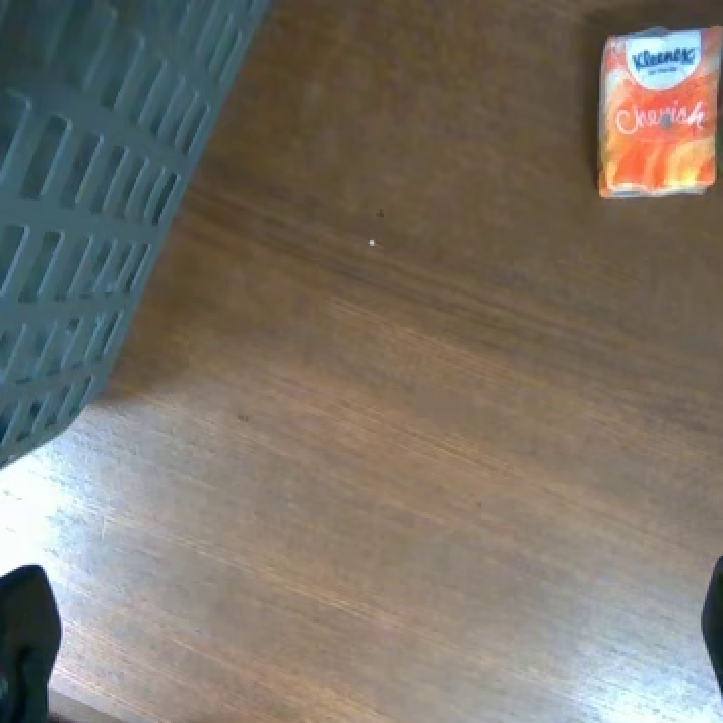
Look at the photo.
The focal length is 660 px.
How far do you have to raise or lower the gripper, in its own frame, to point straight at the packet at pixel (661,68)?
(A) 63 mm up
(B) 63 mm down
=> A
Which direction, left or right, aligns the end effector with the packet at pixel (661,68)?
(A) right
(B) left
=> A
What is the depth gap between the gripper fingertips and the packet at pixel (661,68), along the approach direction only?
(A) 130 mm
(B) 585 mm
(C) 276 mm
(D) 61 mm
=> C
